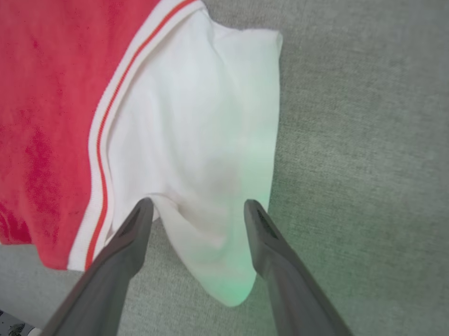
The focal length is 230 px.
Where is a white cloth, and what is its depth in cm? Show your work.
Location: (192, 137)
Opposite edges: (174, 249), (215, 23)
Span in the image = sqrt((215 - 174)^2 + (249 - 23)^2) = 230 px
True span ≈ 13.1 cm
Depth = focal length * true span / span in the image = 230 * 13.1 / 230 = 13.1 cm
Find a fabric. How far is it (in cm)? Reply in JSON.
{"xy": [17, 148], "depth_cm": 16.8}
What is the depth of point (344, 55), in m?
0.116
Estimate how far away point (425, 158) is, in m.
0.108
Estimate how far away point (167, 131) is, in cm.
13.6
